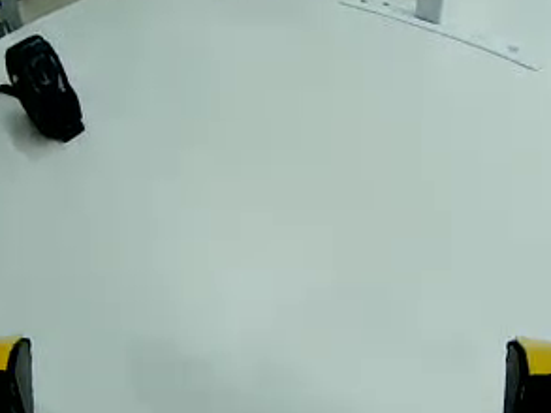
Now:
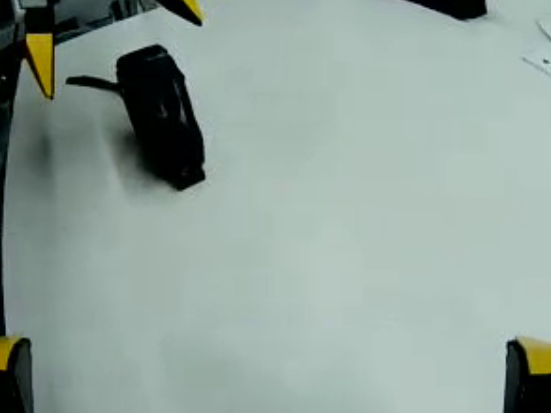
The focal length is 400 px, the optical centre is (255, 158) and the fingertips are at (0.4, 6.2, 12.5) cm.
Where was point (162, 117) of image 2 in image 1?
[45, 84]
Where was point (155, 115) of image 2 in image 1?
[39, 83]
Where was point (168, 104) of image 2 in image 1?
[49, 73]
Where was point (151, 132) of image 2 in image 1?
[38, 102]
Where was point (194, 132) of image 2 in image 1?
[71, 94]
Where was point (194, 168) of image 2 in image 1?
[75, 122]
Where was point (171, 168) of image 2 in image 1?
[58, 127]
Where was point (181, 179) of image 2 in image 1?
[66, 132]
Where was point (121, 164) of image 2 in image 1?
[18, 138]
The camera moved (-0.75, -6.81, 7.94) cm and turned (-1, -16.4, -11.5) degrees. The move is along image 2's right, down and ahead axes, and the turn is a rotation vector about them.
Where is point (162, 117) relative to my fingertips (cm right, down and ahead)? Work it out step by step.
Same point in image 1: (45, 84)
Lens distortion: too large to triangulate
Depth ≈ 27.0 cm
Right of the camera ≈ -6.4 cm
Down from the camera ≈ -2.9 cm
Offset = (right, down, depth) − fingertips = (-6.4, -2.9, 27.0) − (0.4, 6.2, 12.5) = (-6.8, -9.1, 14.5) cm
Between the fingers? no
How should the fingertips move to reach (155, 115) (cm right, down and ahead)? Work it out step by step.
Same point in image 1: (39, 83)
Lens distortion: too large to triangulate
Depth ≈ 26.8 cm
Right of the camera ≈ -6.9 cm
Down from the camera ≈ -3.0 cm
Offset = (right, down, depth) − fingertips = (-6.9, -3.0, 26.8) − (0.4, 6.2, 12.5) = (-7.3, -9.2, 14.3) cm
Between the fingers? no
